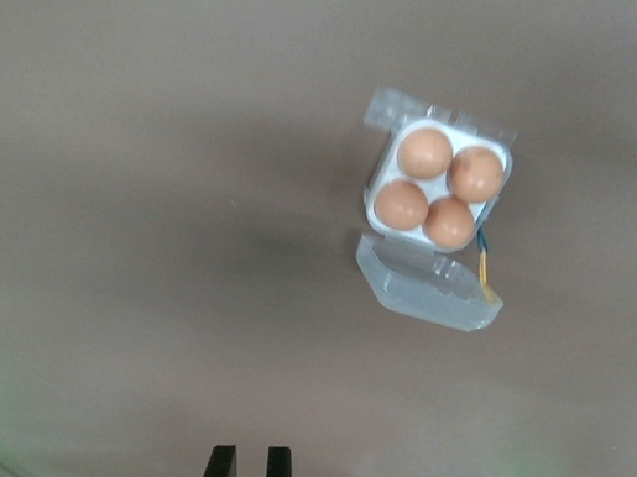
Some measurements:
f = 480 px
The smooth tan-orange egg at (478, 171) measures 4.0 cm across.
